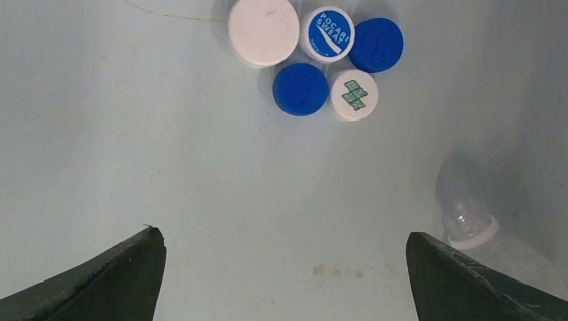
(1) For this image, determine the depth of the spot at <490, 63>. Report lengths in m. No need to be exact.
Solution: The camera is 0.28 m from the spot at <490, 63>.
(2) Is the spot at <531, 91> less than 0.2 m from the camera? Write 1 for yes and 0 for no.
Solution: 0
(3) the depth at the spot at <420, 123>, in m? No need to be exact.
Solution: Looks like 0.28 m.
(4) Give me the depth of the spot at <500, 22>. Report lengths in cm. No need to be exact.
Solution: 28 cm or so.
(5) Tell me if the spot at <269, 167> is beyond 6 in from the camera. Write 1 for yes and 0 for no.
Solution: 1
